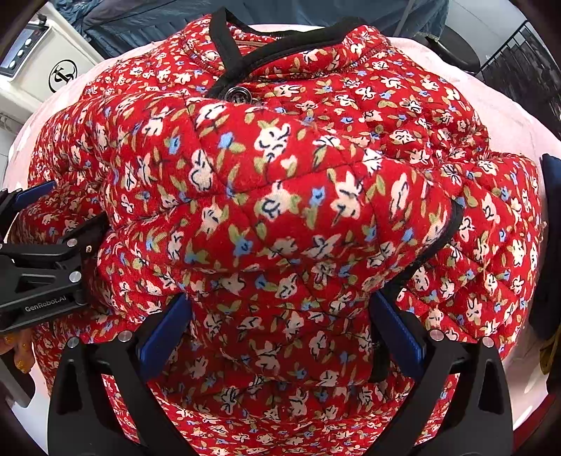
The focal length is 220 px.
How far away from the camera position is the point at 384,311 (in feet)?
0.293

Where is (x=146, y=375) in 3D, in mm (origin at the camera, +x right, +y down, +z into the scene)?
(-48, 54, 53)

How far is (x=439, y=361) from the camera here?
0.049 m

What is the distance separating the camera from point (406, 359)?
0.209ft

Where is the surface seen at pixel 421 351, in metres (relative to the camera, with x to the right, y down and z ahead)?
(0.053, 0.046, 0.058)

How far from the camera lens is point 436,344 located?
5.6cm

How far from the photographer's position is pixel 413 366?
0.057m

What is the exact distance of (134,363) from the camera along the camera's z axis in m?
0.052

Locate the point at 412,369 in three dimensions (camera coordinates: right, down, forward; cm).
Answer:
(5.1, 5.4, 5.7)

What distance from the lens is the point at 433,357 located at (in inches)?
2.03

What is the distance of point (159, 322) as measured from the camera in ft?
0.242

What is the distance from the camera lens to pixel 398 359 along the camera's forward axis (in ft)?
0.227
